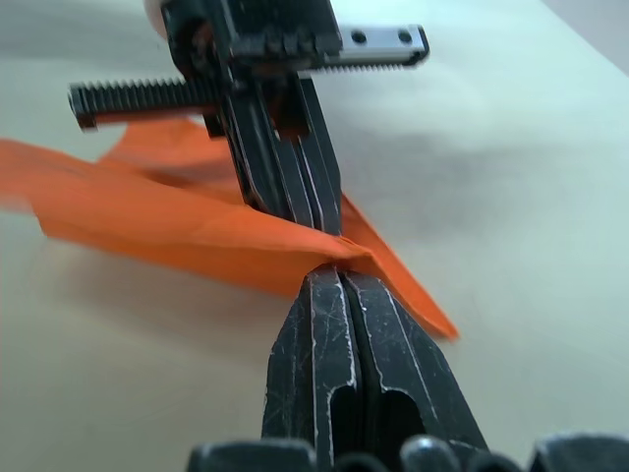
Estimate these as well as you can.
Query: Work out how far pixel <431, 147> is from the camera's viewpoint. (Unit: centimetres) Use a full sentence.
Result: Measured from the camera, pixel <431, 147> is 21.8 cm away.
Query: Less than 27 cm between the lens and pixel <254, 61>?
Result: yes
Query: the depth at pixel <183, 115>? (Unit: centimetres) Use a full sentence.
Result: Along the camera's viewing axis, pixel <183, 115> is 13.4 cm out.
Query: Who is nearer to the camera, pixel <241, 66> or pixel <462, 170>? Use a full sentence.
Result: Out of pixel <241, 66> and pixel <462, 170>, closest to the camera is pixel <241, 66>.
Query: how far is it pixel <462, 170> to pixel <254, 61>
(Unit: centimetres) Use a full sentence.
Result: Between pixel <462, 170> and pixel <254, 61>, the distance is 13.5 cm.
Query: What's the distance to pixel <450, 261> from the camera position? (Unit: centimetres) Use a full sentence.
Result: Pixel <450, 261> lies at roughly 16.8 cm from the camera.
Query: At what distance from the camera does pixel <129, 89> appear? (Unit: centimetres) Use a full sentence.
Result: Pixel <129, 89> lies at roughly 12.6 cm from the camera.
